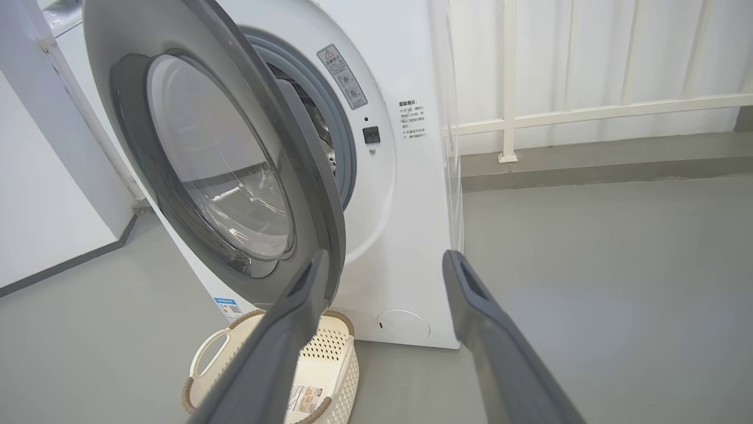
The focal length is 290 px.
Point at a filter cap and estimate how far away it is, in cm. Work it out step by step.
Location: (402, 325)
Edge pixels: (378, 322), (430, 330)
Size in pixels = √((430 − 378)² + (330 − 322)²) = 53 px
Actual size ≈ 10.0 cm
Depth = focal length × actual size ÷ size in pixels = 290 × 10.0 ÷ 53 = 54.7 cm
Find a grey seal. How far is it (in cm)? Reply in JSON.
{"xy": [344, 135], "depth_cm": 39.9}
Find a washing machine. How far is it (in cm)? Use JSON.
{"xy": [405, 235], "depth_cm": 43.7}
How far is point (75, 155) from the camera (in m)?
1.30
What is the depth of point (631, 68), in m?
0.86
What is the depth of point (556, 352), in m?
0.52
